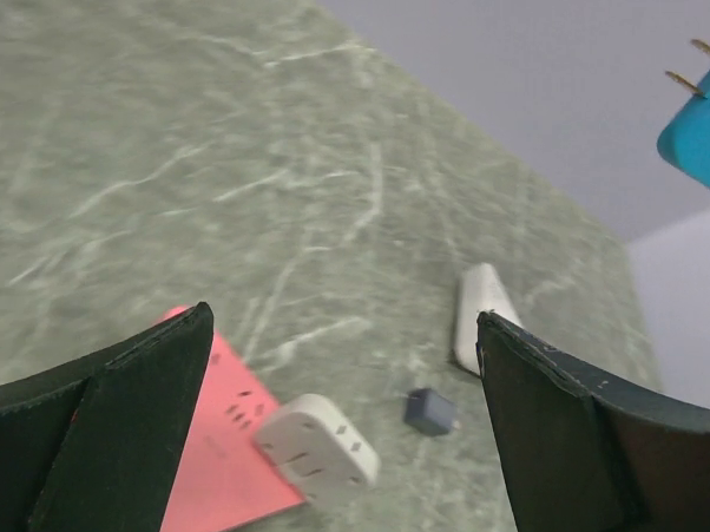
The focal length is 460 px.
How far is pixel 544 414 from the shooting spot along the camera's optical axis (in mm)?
93

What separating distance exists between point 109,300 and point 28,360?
54 millimetres

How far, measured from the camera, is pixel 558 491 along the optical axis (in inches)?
3.38

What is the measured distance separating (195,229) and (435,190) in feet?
1.048

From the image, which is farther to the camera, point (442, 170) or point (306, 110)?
point (442, 170)

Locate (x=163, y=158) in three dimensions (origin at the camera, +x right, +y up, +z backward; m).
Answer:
(-0.146, 0.082, -0.353)

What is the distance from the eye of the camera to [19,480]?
0.069m

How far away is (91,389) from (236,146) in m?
0.343

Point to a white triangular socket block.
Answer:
(480,308)

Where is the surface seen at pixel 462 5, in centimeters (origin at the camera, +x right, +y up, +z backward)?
(13.2, 32.0, -55.9)

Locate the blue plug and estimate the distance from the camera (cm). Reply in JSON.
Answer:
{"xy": [709, 132], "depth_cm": 17.8}

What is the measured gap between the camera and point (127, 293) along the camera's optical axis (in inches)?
11.76

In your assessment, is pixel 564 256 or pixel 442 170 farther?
pixel 564 256

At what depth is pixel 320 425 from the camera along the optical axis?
0.244m

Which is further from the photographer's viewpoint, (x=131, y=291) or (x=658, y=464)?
(x=131, y=291)

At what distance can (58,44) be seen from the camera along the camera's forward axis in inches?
13.21

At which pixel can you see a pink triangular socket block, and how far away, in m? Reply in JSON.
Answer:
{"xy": [215, 457], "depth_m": 0.254}

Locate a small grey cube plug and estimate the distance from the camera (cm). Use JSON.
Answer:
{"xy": [431, 413], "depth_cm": 38.0}

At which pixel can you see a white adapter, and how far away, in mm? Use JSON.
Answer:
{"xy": [317, 441], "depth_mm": 249}

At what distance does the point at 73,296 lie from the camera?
0.278 metres

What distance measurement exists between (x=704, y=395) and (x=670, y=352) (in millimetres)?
88

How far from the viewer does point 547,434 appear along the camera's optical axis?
91mm
